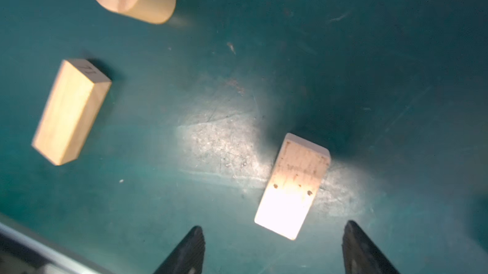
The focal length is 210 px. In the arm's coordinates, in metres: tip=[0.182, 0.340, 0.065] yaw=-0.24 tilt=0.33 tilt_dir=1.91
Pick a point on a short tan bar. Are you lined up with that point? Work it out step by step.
Short tan bar: at (293, 185)
Going straight down, the gripper lands at: (276, 192)
Offset right in the image ~ 0.011 m
Offset up in the image ~ 0.005 m
Image right, in the arm's axes = (cos(yaw), sin(yaw)) = (cos(-0.24), sin(-0.24)) = (0.971, -0.238)
Image up, in the arm's axes = (-sin(yaw), cos(yaw)) = (0.238, 0.971)
Move = offset right * image right + offset up * image up = 0.011 * (0.971, -0.238) + 0.005 * (0.238, 0.971) = (0.012, 0.002) m
Goal = tip + move = (0.182, 0.340) + (0.012, 0.002) = (0.194, 0.342) m
Length of the move = sqrt(0.012**2 + 0.002**2) = 0.012 m
Lined up (within 0.02 m)? 0.012 < 0.02, so yes
